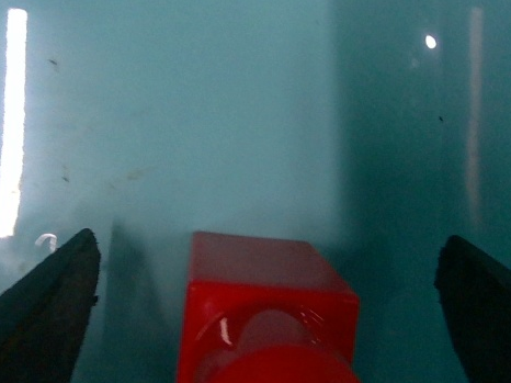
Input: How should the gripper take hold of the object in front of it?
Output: Gently, by its opposite sides
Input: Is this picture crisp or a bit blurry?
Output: A bit blurry
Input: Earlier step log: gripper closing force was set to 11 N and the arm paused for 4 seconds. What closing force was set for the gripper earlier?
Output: 11 N
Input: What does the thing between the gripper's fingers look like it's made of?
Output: Shiny plastic, it seems
